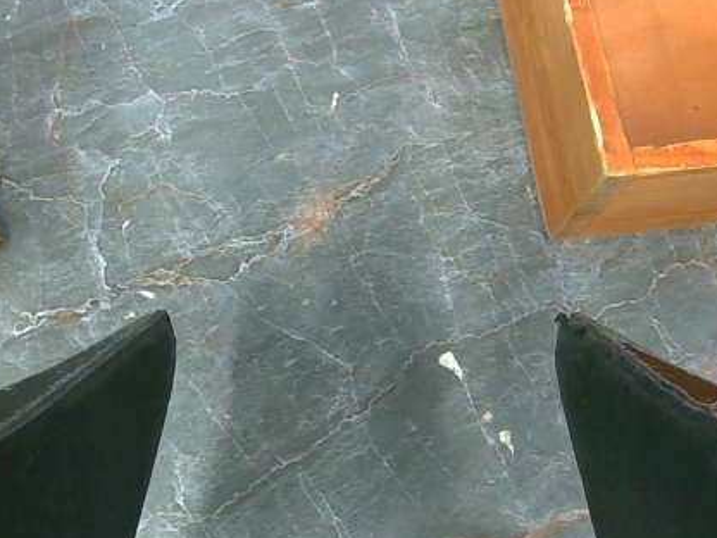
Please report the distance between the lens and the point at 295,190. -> approx. 19.4 cm
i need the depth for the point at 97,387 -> approx. 11.1 cm
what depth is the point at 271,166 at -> approx. 19.7 cm
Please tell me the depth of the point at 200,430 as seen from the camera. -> approx. 17.6 cm
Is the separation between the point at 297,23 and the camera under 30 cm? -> yes
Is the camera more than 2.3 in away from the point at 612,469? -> yes
